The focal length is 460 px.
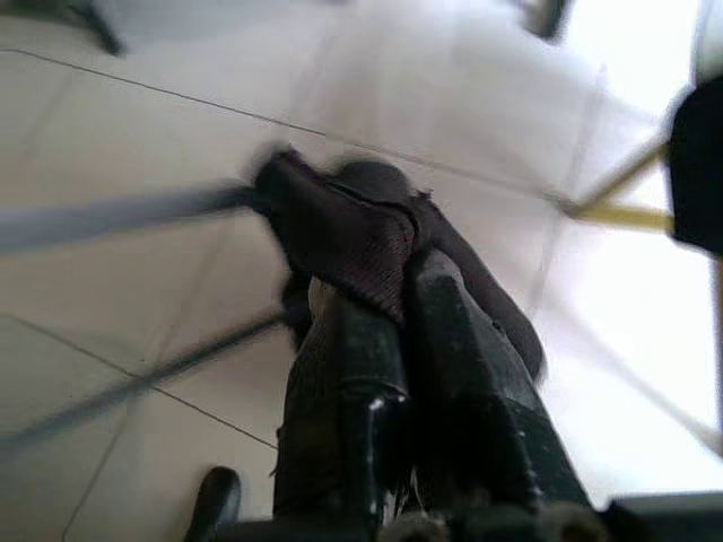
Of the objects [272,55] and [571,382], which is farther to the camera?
[272,55]

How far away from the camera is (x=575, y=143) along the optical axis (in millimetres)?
777

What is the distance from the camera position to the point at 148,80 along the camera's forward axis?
0.97 meters

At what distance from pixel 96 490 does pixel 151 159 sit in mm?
613

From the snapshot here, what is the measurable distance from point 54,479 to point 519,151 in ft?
3.27

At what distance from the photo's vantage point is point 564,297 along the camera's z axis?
693 mm

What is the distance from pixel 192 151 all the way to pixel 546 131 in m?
0.67

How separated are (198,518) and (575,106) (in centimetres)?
92.9

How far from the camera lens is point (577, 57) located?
0.83m

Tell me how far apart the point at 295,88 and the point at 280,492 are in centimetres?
93.6

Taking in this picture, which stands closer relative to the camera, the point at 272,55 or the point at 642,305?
the point at 642,305

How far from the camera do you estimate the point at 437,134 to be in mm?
825

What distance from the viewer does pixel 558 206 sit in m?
0.74

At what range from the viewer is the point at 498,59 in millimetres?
858

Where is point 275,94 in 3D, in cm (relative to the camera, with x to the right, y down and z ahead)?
(-17.6, -35.4, 90.6)

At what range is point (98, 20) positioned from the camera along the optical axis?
0.96 m

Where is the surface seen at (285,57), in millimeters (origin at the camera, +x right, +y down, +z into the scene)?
(-161, -446, 937)

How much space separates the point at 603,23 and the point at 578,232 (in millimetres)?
450

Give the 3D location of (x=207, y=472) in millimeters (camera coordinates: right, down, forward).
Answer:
(-245, 326, 706)

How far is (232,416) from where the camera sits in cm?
71.8
